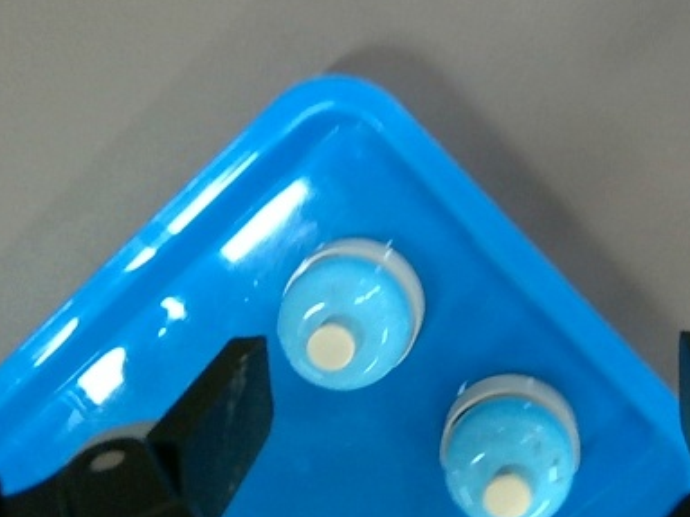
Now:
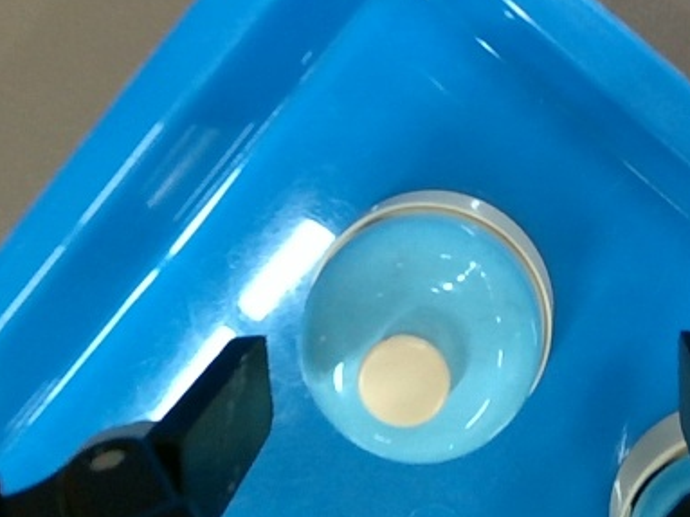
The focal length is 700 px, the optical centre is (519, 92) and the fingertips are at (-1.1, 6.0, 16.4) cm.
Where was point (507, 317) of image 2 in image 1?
[390, 317]
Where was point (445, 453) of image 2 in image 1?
[351, 385]
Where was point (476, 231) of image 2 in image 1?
[380, 270]
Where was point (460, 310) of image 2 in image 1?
[364, 313]
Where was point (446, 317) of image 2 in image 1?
[356, 316]
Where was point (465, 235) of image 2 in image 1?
[374, 272]
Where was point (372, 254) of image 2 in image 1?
[321, 278]
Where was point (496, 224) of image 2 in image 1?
[394, 263]
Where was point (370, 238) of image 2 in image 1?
[321, 269]
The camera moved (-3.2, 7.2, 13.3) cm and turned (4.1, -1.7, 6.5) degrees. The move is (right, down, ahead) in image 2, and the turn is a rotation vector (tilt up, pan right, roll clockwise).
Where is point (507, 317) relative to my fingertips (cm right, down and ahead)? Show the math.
Match in image 1: (390, 317)
Lens distortion: small
Without the rotation = (390, 317) rotated by (-4.1, 1.7, -6.5) degrees = (438, 385)
Disparity in x = 438 - 507 = -69 px
Pixels from centre = 438 - 519 = -81 px
Depth = (focal length × move right - pixels from centre × move ahead) / disparity = (700 × (-3.2) - (-81) × 13.3) / (-69) = (-2240 - (-1077.3)) / (-69) = -1162.7 / (-69) = 16.9 cm
Right of the camera = (x - centre x) × depth / focal length = (507 - 519) × 16.9 / 700 = -0.3 cm
Down from the camera = (y - centre y) × depth / focal length = (317 - 92) × 16.9 / 700 = 5.4 cm
From the fingertips = (right, down, depth) - fingertips = (-0.3, 5.4, 16.9) - (-1.1, 6.0, 16.4) = (0.8, -0.6, 0.5) cm
Between the fingers? yes
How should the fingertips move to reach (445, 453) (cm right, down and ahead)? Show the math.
Match in image 1: (351, 385)
Lens distortion: small, but there's too little parallax to triangulate reliably
Depth ≈ 16.3 cm
Right of the camera = (x - centre x) × depth / focal length = (445 - 519) × 16.3 / 700 = -1.7 cm
Down from the camera = (y - centre y) × depth / focal length = (453 - 92) × 16.3 / 700 = 8.4 cm
From the fingertips = (right, down, depth) - fingertips = (-1.7, 8.4, 16.3) - (-1.1, 6.0, 16.4) = (-0.6, 2.4, -0.1) cm
Between the fingers? no
